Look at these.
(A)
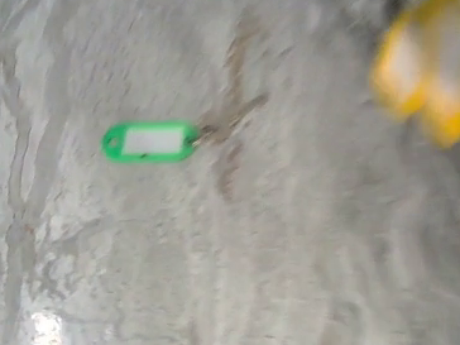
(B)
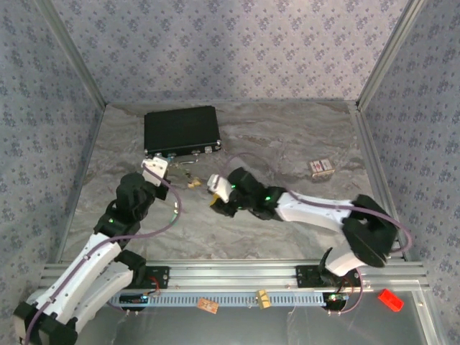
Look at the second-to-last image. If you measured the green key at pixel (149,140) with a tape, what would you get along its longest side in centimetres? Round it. 5 centimetres.
